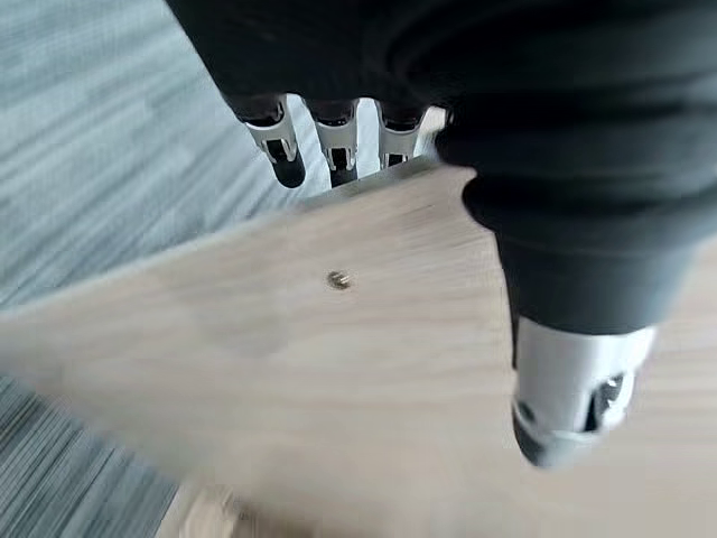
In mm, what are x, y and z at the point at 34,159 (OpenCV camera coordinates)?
(-507, -195, 542)

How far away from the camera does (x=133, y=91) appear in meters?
0.695

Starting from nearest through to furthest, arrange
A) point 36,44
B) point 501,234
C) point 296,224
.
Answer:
1. point 501,234
2. point 296,224
3. point 36,44

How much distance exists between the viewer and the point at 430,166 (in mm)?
103

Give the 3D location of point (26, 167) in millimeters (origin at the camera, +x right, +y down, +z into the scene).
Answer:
(-510, -179, 532)

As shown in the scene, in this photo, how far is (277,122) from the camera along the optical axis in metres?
0.155

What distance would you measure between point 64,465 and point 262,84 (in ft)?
2.211

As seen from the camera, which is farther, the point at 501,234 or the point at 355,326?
the point at 355,326

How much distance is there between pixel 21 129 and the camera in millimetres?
535

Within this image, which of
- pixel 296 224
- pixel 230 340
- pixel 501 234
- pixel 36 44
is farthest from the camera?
pixel 36 44

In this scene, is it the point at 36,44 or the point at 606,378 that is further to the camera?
the point at 36,44

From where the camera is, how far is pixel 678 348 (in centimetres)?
12.2

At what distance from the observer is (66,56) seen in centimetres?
60.5

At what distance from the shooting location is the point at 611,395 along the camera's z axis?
0.069m

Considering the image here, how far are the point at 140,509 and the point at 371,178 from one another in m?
0.712

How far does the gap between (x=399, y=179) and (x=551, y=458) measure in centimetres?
8.6

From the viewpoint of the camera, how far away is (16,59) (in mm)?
543

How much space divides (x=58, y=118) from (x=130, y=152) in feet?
0.362

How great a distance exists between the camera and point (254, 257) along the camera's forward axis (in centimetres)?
15.2

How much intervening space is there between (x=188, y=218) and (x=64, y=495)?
50.8cm

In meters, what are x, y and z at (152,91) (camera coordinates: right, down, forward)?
(-0.435, -0.401, 0.730)

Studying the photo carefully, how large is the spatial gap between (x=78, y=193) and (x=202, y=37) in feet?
2.262

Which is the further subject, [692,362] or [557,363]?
[692,362]
